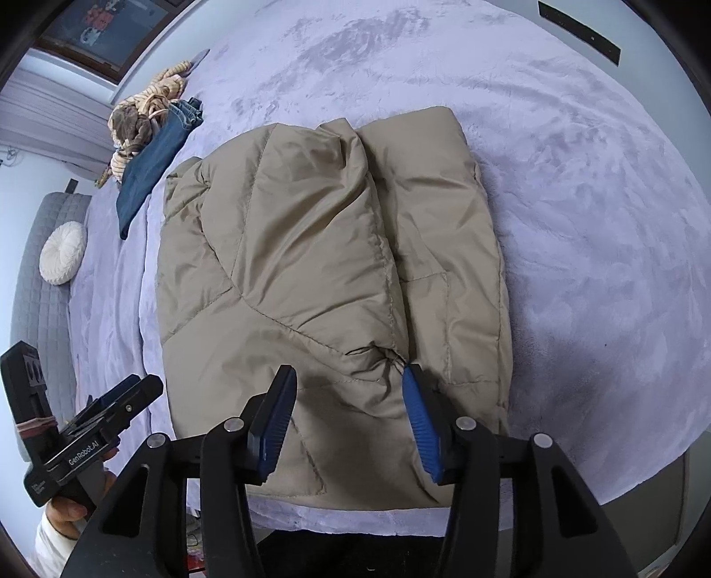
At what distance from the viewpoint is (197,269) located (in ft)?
0.569

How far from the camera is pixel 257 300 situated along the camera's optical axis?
15.1 centimetres

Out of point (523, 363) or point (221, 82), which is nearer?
point (523, 363)

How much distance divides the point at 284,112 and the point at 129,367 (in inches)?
24.14

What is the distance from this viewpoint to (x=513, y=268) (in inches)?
6.83

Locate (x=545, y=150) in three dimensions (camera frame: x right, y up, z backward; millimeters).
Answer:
(171, 130, -162)

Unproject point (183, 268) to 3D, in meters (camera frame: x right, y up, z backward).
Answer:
(-0.124, 0.025, -0.180)

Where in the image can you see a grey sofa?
(39, 320)

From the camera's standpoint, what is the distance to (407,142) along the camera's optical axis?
0.154 metres

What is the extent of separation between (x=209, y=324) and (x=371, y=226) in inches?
4.65

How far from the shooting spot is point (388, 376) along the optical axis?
12.7 cm

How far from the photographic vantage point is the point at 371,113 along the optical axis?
265 millimetres

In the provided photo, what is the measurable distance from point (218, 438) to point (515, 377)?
0.183 metres

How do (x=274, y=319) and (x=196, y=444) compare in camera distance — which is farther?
(x=274, y=319)

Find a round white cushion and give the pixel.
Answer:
(61,253)

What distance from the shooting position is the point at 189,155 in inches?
18.84

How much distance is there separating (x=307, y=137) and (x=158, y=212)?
0.568 m

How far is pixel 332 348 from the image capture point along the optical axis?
130 millimetres

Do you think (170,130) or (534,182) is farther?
(170,130)
